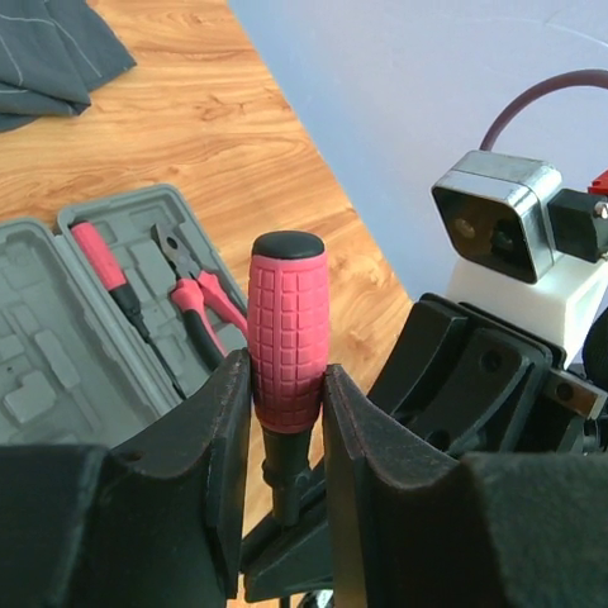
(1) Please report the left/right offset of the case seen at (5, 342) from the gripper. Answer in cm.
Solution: 17.6 centimeters to the left
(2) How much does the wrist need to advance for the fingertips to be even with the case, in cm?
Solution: 9.2 centimeters
